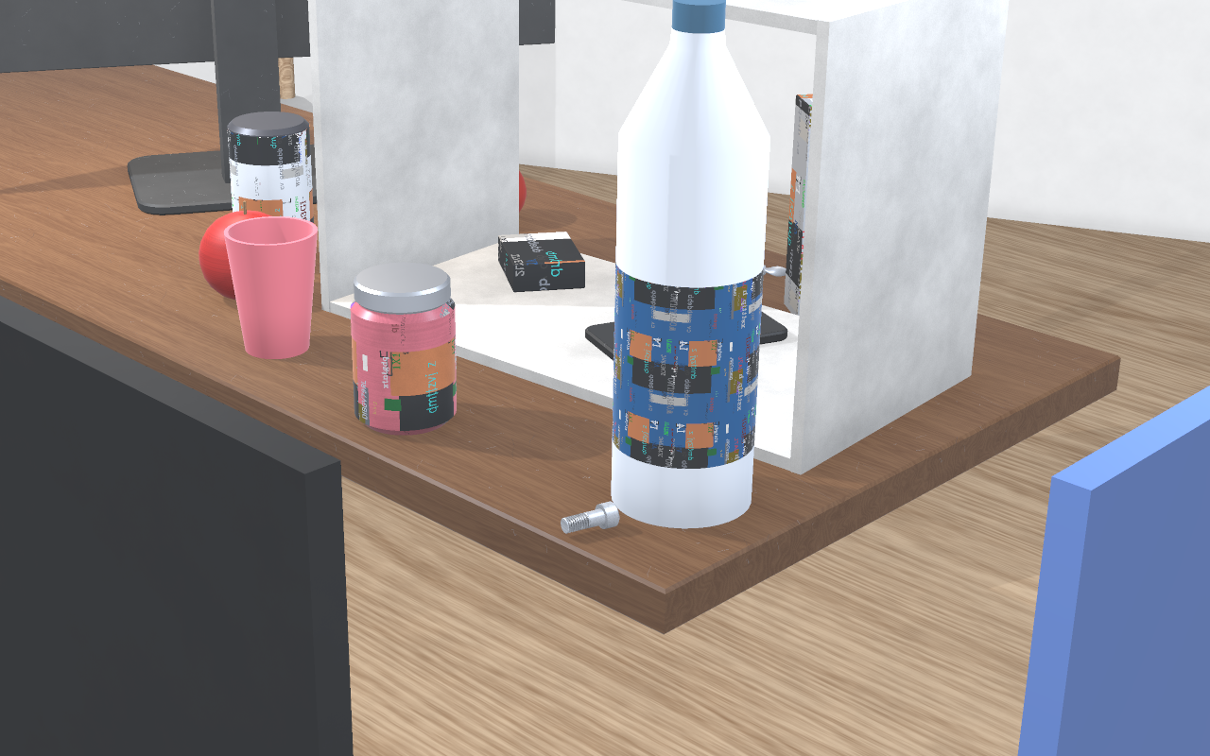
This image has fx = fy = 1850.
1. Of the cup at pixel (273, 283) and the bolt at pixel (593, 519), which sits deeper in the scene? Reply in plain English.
Of the cup at pixel (273, 283) and the bolt at pixel (593, 519), the one farther from the camera is the cup.
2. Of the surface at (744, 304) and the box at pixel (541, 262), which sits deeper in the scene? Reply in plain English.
Of the surface at (744, 304) and the box at pixel (541, 262), the one farther from the camera is the box at pixel (541, 262).
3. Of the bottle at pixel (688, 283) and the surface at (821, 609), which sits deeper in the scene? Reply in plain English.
Of the bottle at pixel (688, 283) and the surface at (821, 609), the one farther from the camera is the surface at (821, 609).
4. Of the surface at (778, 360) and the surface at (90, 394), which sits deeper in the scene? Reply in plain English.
Of the surface at (778, 360) and the surface at (90, 394), the one farther from the camera is the surface at (778, 360).
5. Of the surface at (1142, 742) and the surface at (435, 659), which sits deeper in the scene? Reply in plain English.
Of the surface at (1142, 742) and the surface at (435, 659), the one farther from the camera is the surface at (435, 659).
